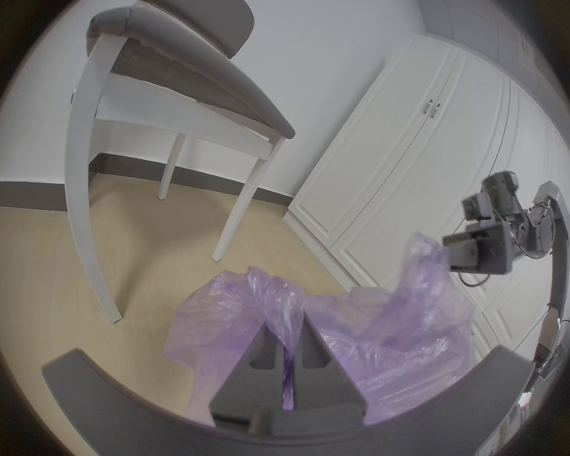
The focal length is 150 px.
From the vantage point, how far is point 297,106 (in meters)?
0.760

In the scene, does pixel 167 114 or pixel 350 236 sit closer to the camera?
pixel 167 114

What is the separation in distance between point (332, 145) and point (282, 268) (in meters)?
0.746

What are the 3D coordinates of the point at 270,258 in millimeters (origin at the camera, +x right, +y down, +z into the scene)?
(-62, 130, 653)

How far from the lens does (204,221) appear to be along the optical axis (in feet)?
1.936

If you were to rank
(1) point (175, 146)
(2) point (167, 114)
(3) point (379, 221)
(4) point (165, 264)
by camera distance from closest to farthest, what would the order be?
(2) point (167, 114) < (4) point (165, 264) < (1) point (175, 146) < (3) point (379, 221)

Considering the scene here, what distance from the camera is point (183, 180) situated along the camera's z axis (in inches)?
26.61

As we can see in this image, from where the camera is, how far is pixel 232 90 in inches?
4.96

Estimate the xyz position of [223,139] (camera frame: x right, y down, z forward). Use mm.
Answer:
(-87, -127, 194)

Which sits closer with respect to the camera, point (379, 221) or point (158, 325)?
point (158, 325)

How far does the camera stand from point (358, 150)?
72.4 centimetres

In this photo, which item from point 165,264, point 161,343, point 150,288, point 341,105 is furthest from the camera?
point 341,105

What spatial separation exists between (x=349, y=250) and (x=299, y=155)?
74.4 cm

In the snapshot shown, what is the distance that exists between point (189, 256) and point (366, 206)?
77.9 centimetres

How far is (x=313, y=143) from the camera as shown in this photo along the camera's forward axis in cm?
103.7

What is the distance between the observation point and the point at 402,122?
564 mm

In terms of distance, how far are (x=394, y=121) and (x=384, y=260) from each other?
0.717 meters

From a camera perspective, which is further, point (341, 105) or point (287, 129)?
point (341, 105)

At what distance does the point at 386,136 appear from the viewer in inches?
24.53

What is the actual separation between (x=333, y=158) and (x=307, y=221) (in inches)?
15.72

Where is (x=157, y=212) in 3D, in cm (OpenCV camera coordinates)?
(-46.7, -5.8, 46.4)

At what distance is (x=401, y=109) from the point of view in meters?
0.553

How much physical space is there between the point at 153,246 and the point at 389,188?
0.955 m
